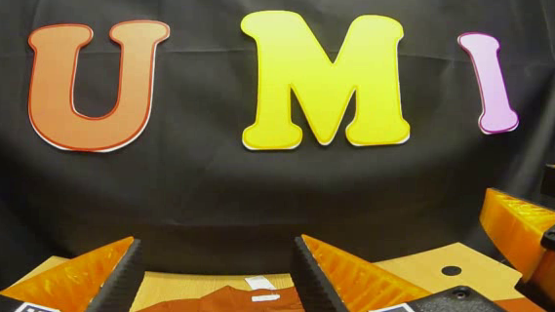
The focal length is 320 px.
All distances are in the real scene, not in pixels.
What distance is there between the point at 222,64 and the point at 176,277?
54.9cm

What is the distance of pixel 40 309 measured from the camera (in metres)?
0.063

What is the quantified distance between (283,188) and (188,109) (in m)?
0.262

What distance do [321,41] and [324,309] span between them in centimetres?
62.1

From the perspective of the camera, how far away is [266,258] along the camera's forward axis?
0.671 m

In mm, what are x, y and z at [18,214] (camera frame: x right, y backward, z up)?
(-623, -565, -198)

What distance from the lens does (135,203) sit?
587 millimetres

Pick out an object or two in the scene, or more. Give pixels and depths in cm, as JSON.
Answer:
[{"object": "light wooden table", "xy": [433, 268], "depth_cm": 68.2}]

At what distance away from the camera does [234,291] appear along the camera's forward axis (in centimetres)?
59.6

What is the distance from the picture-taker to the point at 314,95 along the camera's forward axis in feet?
2.030

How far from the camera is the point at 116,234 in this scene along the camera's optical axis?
0.604 m

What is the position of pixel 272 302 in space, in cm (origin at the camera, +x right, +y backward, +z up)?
(0.2, -56.2, -33.4)

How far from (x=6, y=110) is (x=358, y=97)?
794 millimetres

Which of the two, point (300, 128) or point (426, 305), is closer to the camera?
point (426, 305)

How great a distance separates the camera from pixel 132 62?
565 mm

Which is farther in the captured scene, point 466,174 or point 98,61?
point 466,174

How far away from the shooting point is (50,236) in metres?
0.595
